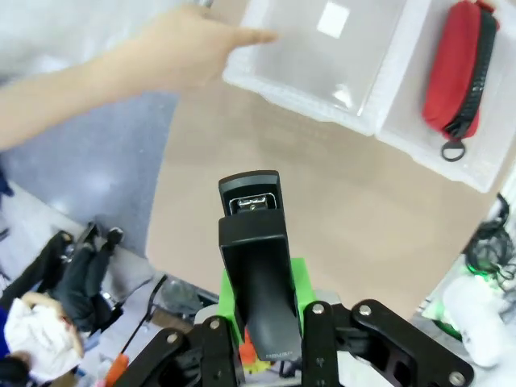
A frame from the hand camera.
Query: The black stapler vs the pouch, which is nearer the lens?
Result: The black stapler
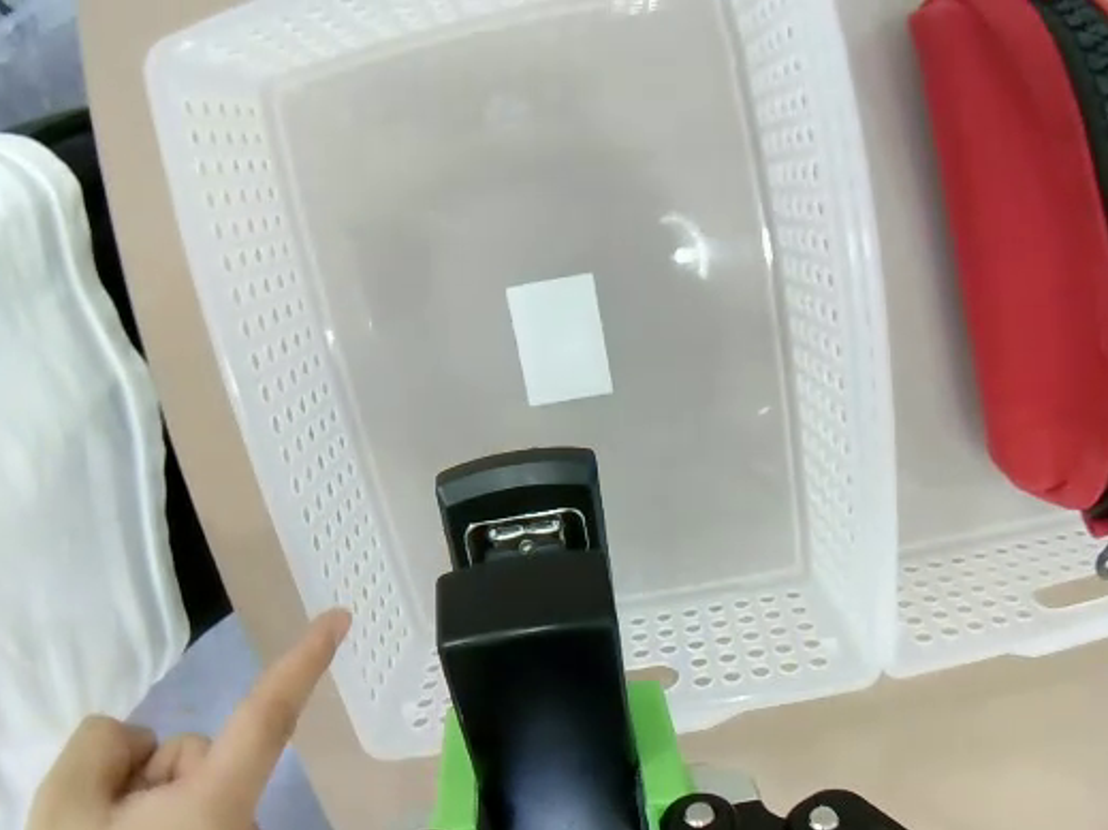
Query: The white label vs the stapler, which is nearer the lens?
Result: The stapler
